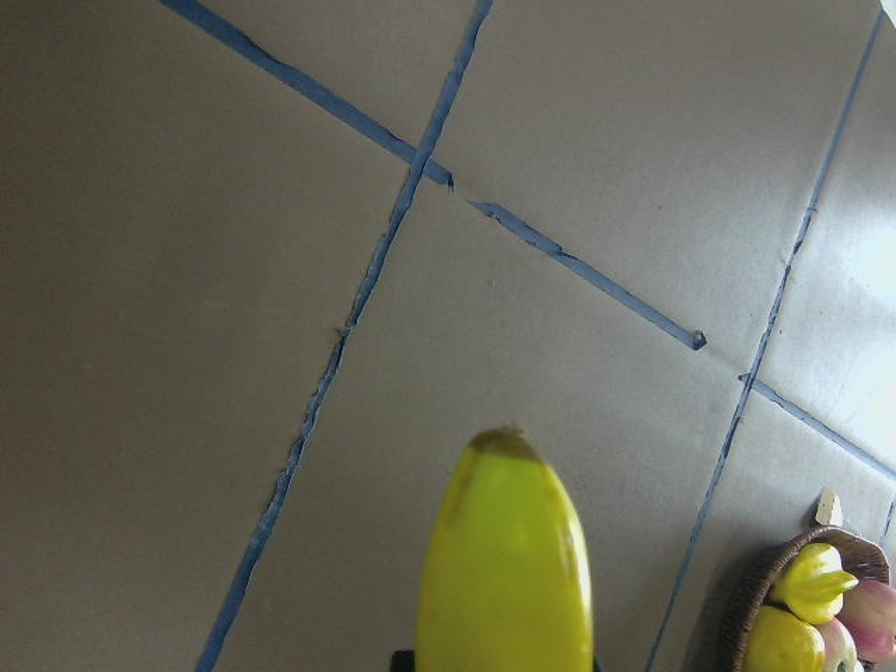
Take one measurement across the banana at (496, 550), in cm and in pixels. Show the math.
Real size ≈ 3.7 cm
Opposite edges: (429, 550), (585, 550)
Apparent size = 585 - 429 = 156 px
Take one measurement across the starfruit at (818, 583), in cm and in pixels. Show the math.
Real size ≈ 5.7 cm
Opposite edges: (790, 565), (841, 599)
Apparent size = √((841 - 790)² + (599 - 565)²) = 61 px
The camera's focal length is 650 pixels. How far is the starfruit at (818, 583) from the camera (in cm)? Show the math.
Distance from the camera = focal length × real size / apparent size = 650 × 5.7 / 61 = 60.7 cm
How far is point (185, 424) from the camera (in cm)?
32.3
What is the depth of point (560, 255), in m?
0.446
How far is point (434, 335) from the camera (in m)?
0.398
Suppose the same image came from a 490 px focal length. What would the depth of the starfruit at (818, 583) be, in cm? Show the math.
Distance from the camera = focal length × real size / apparent size = 490 × 5.7 / 61 = 45.8 cm
